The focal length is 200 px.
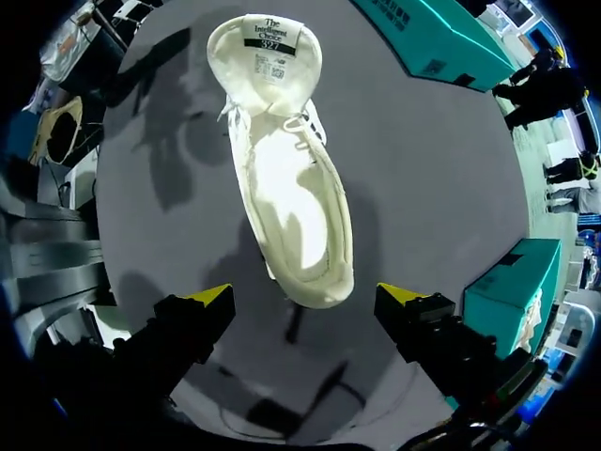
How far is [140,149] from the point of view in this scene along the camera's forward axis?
0.731 feet

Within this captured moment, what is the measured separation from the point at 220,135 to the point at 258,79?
0.133 m

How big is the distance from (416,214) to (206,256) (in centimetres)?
28.7

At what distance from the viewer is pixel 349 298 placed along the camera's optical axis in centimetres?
23.9

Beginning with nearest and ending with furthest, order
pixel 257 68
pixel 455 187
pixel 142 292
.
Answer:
1. pixel 257 68
2. pixel 142 292
3. pixel 455 187

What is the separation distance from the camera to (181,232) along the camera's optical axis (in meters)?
0.226

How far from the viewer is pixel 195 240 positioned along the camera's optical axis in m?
0.227

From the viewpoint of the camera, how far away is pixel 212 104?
235mm

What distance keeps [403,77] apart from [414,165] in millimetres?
174

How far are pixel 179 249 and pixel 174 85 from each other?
0.904 feet

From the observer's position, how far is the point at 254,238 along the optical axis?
23.2cm

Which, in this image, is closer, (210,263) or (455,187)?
(210,263)

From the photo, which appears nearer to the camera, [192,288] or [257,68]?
[257,68]

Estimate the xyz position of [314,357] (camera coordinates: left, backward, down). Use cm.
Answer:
(-1.3, -23.3, 20.2)

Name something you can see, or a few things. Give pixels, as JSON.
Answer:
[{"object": "shoe", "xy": [291, 188]}]

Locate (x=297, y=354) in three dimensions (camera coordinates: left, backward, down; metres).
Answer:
(0.011, -0.232, 0.195)

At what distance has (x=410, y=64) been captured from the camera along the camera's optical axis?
24.2 centimetres

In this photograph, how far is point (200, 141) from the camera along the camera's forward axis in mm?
232
